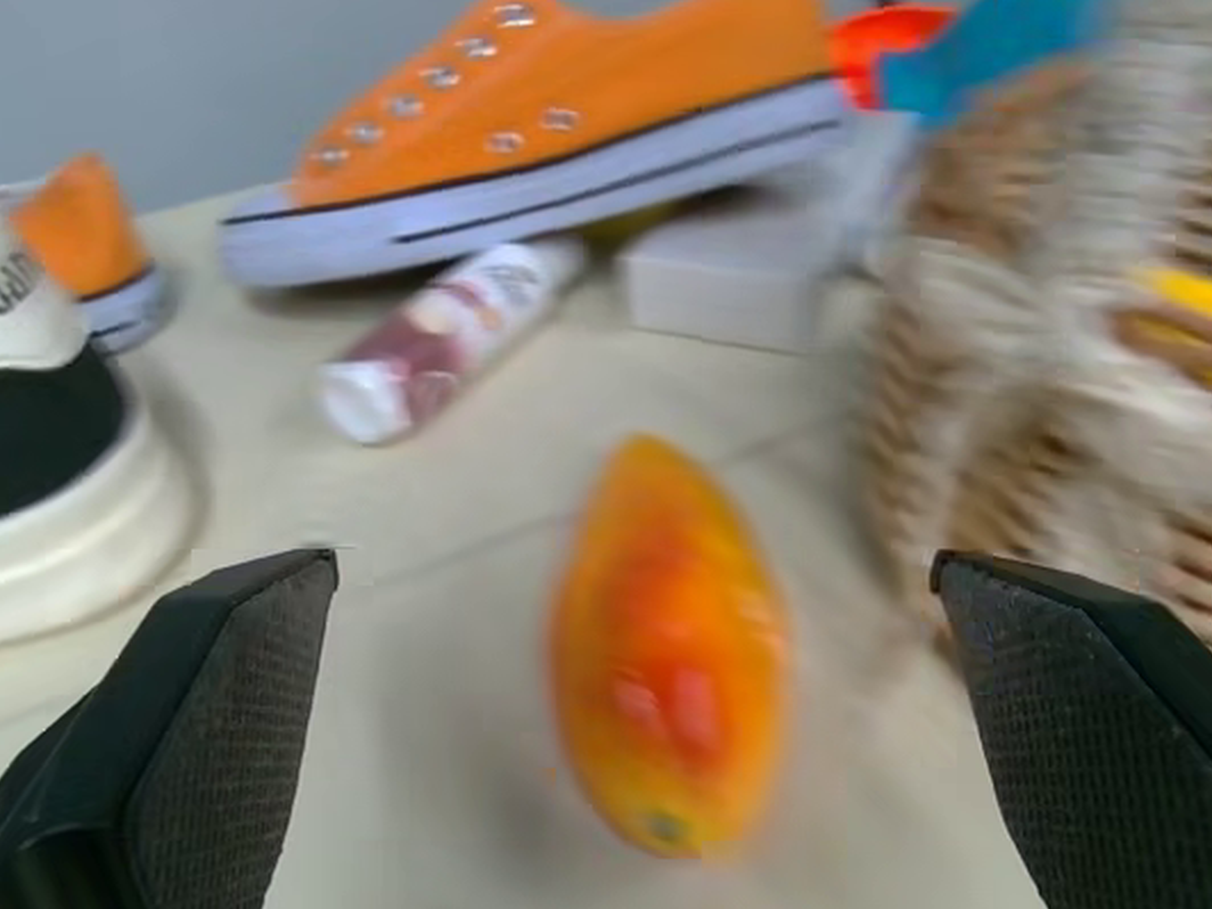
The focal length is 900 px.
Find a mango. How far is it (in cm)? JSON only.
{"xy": [668, 643], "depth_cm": 17.8}
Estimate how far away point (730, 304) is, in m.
0.341
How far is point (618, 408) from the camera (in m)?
0.327
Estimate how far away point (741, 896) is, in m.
0.187
